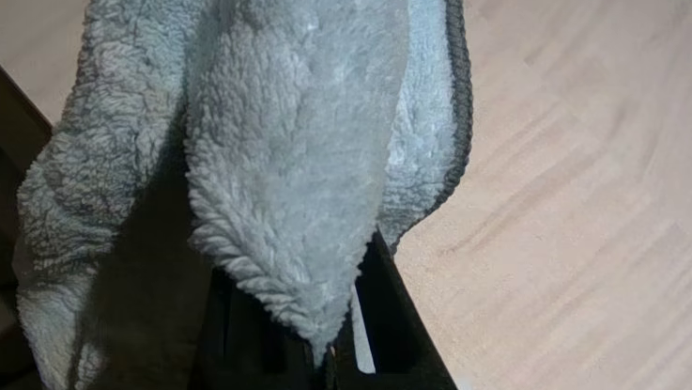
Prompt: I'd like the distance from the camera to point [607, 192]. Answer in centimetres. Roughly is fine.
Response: 28

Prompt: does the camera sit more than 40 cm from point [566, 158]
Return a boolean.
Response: False

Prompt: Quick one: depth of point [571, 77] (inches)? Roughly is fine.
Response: 11

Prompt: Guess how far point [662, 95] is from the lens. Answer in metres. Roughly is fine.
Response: 0.30

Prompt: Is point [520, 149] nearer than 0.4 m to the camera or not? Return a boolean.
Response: True

